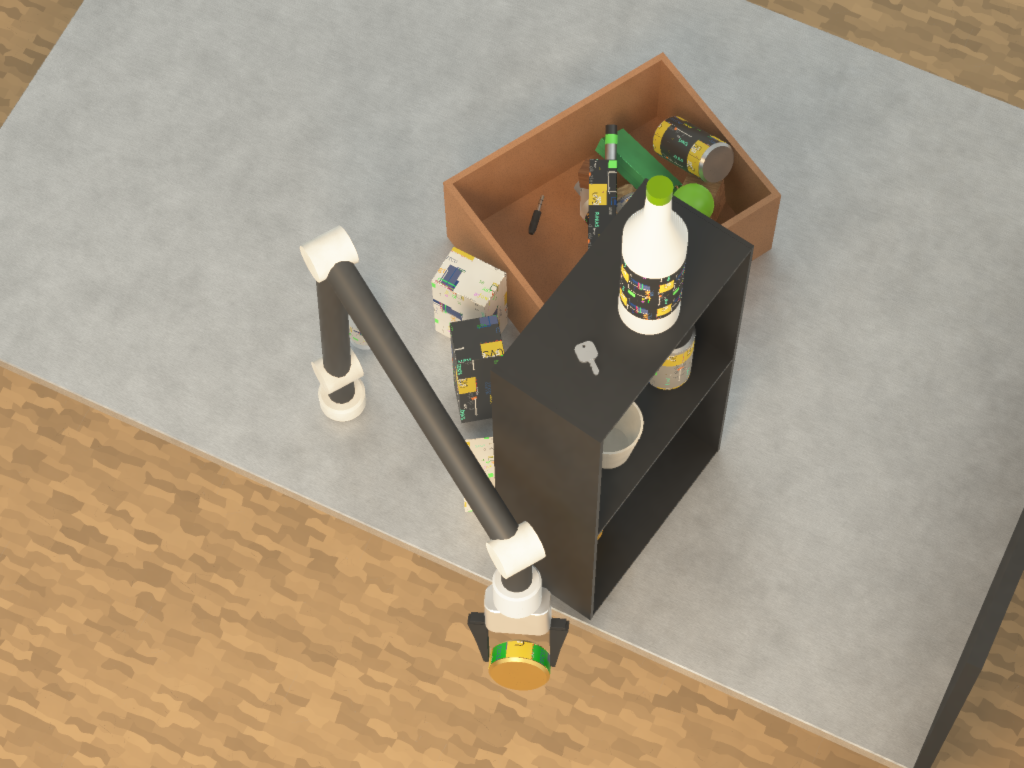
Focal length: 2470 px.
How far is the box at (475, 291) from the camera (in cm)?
362.0
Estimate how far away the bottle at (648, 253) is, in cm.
294.0
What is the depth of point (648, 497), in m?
3.623
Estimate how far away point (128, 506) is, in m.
4.295
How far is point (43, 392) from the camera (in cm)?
438.7
